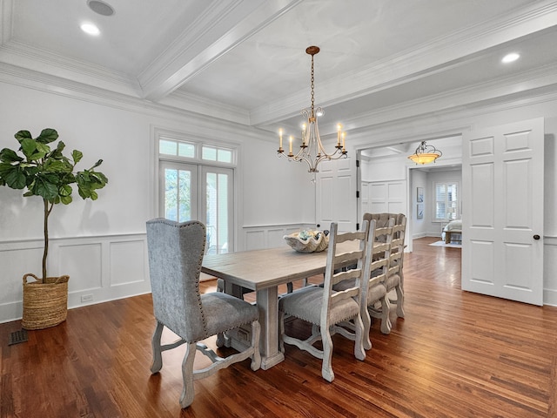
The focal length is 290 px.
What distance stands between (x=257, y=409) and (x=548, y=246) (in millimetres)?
3992

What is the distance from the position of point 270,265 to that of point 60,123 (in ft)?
9.87

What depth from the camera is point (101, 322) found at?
9.79 feet

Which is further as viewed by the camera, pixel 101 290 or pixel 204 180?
pixel 204 180

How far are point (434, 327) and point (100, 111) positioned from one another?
4503 mm

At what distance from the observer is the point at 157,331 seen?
6.62ft

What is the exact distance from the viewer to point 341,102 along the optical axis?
3.98 metres

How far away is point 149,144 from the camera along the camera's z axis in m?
4.04

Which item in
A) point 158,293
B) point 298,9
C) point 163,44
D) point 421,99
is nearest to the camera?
point 158,293

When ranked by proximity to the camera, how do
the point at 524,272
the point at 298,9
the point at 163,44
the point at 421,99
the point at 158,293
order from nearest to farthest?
the point at 158,293
the point at 298,9
the point at 163,44
the point at 524,272
the point at 421,99

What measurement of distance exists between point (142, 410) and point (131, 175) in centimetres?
297

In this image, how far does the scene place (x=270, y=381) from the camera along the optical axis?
1971mm

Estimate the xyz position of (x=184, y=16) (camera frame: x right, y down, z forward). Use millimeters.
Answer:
(-804, -1656, 2502)

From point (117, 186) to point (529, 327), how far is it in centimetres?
484

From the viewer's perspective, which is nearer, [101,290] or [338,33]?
[338,33]

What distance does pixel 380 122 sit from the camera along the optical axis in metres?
4.80

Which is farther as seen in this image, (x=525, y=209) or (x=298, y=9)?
(x=525, y=209)

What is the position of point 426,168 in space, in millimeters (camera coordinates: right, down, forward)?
(4613, -1258, 9055)

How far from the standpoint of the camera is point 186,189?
14.7ft

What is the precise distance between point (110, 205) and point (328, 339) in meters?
3.16

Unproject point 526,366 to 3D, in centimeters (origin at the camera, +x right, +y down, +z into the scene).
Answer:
(182, 115, 214)

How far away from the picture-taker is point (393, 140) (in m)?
4.93

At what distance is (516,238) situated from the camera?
11.9ft
